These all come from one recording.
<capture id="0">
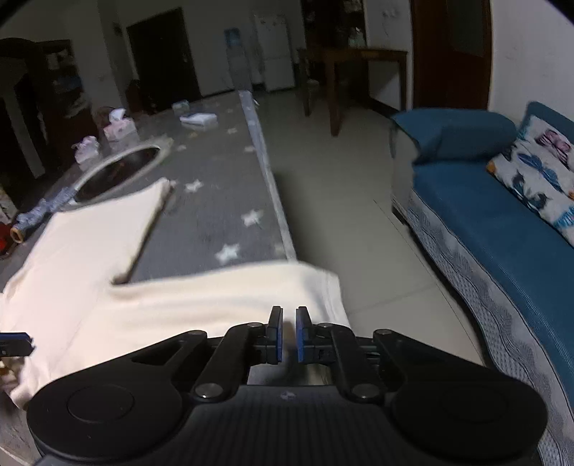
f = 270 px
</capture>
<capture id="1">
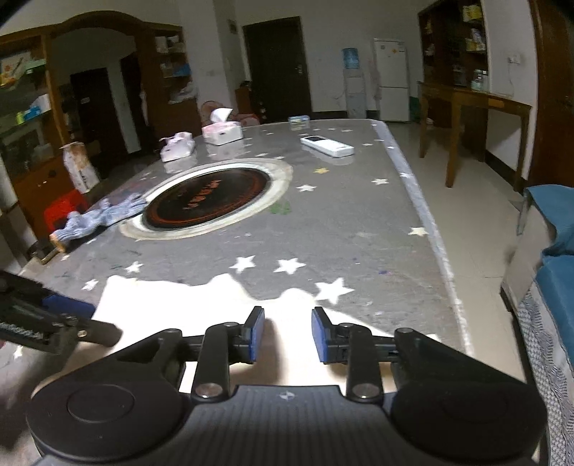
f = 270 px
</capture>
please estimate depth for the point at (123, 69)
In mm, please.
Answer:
3243 millimeters
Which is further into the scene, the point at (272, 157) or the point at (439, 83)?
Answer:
the point at (439, 83)
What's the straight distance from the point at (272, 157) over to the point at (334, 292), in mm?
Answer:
409 millimeters
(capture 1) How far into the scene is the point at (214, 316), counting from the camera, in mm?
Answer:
170 millimeters
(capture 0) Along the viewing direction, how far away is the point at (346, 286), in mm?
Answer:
1005 millimeters
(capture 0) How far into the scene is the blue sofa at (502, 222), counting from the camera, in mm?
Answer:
626 millimeters
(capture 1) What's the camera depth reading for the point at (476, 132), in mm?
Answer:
2061 millimeters
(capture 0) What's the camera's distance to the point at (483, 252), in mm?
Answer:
604 millimeters
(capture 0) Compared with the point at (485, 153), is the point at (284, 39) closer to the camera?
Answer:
no
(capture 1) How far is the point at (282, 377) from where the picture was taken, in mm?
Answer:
131 millimeters
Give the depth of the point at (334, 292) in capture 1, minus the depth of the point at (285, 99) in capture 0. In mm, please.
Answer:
-3140 millimeters
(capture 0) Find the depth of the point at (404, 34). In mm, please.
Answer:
1541 millimeters
